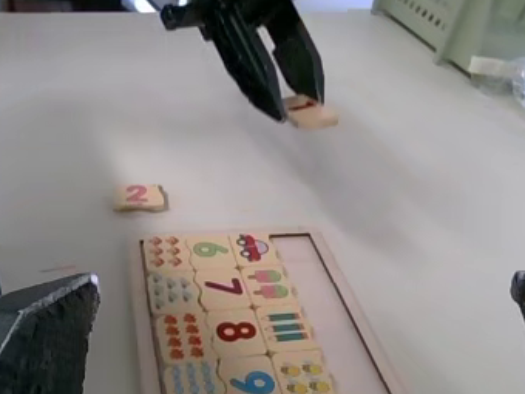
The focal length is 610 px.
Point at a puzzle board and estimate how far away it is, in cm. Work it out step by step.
Position in the image: (260, 351)
Endpoints: (140, 388), (383, 354)
Size in the image = √((383 − 140)² + (388 − 354)²) = 245 px
Real size ≈ 12.9 cm
Depth = focal length × real size ÷ size in the image = 610 × 12.9 ÷ 245 = 32.1 cm
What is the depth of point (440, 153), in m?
0.523
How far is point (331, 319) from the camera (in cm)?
34.2
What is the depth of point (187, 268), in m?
0.359
